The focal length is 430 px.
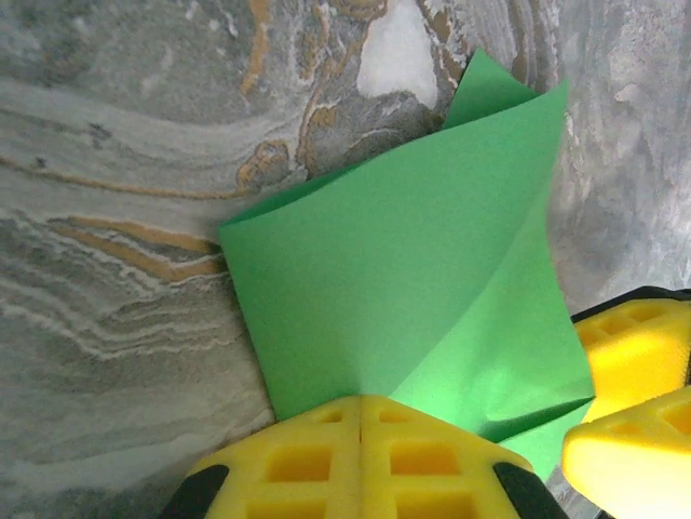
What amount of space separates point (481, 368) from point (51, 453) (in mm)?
100

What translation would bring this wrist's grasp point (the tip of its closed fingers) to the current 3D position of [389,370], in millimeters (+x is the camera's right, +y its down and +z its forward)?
(7, -11, 1)

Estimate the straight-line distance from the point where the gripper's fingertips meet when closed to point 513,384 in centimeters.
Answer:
6.4

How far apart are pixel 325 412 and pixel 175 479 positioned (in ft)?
0.091

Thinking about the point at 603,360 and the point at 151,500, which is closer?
the point at 151,500

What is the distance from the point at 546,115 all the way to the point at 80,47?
0.331ft

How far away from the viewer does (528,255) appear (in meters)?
0.120

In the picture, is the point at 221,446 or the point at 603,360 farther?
the point at 603,360

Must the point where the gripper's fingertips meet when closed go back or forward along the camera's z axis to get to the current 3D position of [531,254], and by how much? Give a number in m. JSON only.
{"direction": "forward", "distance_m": 0.028}

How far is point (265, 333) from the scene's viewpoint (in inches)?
2.78

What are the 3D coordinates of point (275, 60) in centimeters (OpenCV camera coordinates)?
(-1.1, -2.9, 6.1)

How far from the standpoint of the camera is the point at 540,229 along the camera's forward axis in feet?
0.395

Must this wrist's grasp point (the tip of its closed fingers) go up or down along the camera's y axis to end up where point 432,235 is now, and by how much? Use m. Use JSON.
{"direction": "up", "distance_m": 0.040}

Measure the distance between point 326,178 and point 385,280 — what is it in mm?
25

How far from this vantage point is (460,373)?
11.3 centimetres

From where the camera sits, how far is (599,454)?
10.2 cm

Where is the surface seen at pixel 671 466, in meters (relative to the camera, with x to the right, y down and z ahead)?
(0.070, 0.045, 0.092)

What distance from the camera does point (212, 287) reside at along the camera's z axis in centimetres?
6.3

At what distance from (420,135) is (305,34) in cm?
3.2

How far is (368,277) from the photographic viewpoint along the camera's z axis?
8.1 centimetres

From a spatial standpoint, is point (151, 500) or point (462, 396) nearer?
point (151, 500)

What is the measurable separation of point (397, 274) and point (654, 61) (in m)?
0.153

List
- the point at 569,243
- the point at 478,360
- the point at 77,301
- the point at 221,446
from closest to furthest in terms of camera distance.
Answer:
the point at 77,301
the point at 221,446
the point at 478,360
the point at 569,243

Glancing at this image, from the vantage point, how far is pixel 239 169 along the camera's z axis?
0.201 ft

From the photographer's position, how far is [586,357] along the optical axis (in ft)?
0.443

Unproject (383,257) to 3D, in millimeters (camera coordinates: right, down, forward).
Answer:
(6, 0, 82)

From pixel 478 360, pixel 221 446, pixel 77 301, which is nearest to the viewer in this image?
pixel 77 301
